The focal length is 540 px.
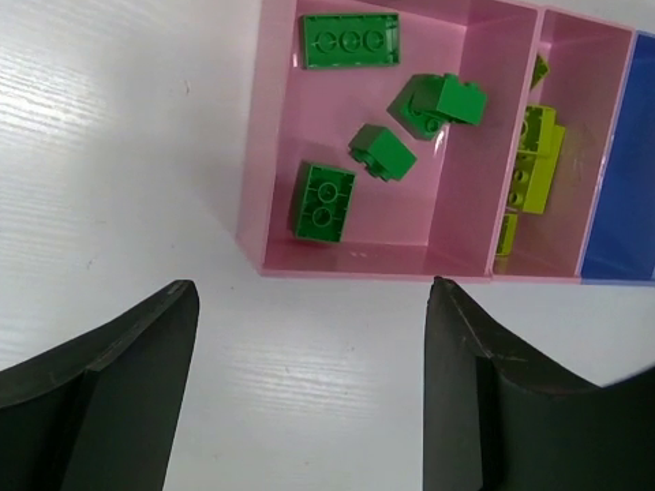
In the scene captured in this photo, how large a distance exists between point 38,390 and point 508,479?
0.202ft

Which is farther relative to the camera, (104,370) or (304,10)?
(304,10)

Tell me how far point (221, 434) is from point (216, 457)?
0.75 inches

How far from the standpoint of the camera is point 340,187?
1.135ft

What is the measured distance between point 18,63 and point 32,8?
0.099ft

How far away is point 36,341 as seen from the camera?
0.322 m

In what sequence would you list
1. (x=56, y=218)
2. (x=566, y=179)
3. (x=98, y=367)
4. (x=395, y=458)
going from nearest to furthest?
1. (x=98, y=367)
2. (x=56, y=218)
3. (x=566, y=179)
4. (x=395, y=458)

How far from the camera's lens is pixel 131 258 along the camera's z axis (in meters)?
0.330

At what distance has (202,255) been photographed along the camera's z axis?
346 millimetres

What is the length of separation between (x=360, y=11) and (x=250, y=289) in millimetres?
195

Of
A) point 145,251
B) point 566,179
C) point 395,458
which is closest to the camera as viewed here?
point 145,251

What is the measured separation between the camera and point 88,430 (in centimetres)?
7.8

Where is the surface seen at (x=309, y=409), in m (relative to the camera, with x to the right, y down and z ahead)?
(-0.014, 0.123, 0.404)

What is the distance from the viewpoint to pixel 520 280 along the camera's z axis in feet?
1.138

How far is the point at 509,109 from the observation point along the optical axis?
326mm

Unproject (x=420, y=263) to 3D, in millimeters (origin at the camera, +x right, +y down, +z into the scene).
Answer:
(60, 12, 346)

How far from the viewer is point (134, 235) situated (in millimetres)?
327

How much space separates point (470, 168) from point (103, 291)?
9.85 inches

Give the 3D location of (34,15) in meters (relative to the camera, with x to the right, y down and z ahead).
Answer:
(-0.159, -0.125, 0.280)

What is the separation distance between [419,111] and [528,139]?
0.084 m

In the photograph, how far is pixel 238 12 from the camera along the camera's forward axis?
31.8cm

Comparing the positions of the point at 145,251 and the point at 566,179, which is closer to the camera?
the point at 145,251

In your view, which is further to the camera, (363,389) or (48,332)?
(363,389)
